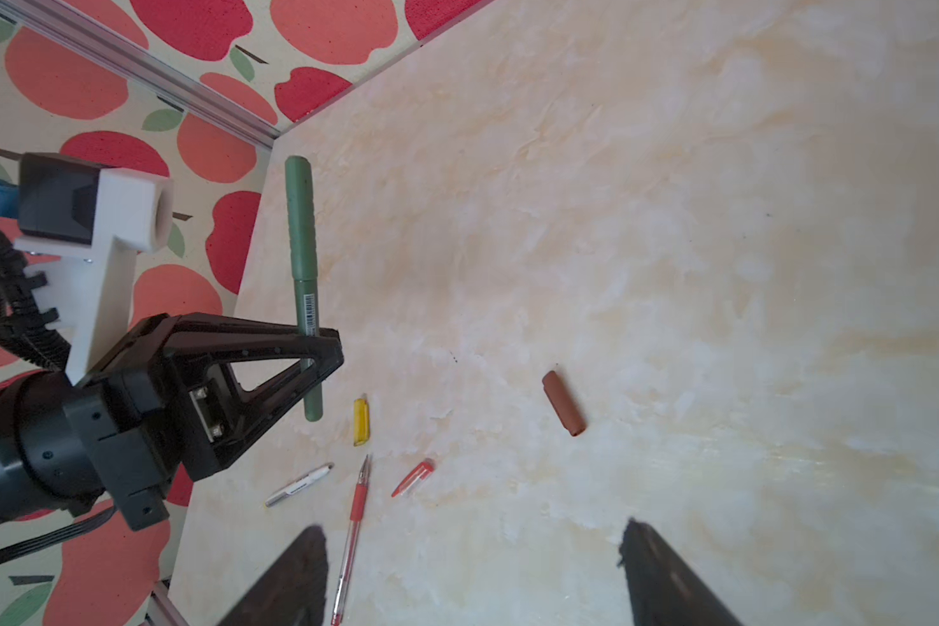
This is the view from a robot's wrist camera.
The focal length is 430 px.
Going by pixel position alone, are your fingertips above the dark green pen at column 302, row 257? No.
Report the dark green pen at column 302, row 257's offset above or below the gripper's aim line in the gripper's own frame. Up: 1.7 centimeters.
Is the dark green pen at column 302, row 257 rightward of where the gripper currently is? No.
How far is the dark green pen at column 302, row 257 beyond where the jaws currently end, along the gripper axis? 12.8 centimeters.
